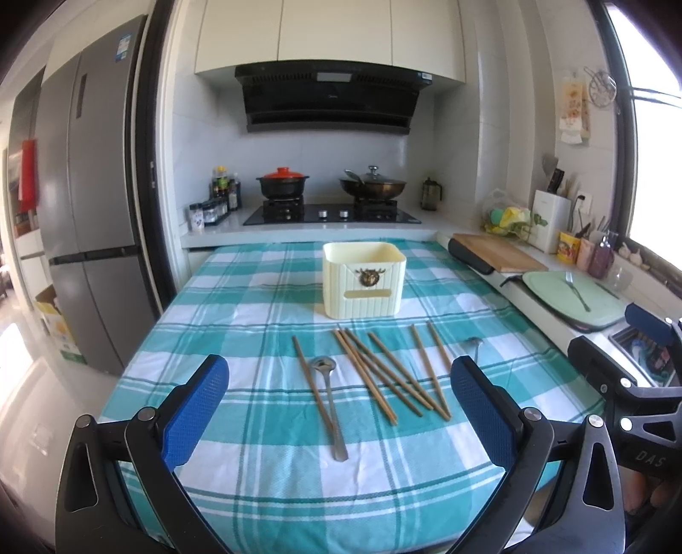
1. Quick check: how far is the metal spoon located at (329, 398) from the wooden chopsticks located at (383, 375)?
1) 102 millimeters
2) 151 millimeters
1) 102 millimeters
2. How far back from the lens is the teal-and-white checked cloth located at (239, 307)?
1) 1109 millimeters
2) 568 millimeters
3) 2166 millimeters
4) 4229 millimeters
2) 568 millimeters
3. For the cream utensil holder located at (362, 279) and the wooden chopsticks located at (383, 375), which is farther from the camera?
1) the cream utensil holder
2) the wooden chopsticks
1) the cream utensil holder
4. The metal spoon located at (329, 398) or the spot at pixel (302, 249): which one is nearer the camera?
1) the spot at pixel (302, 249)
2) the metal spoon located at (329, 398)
2) the metal spoon located at (329, 398)
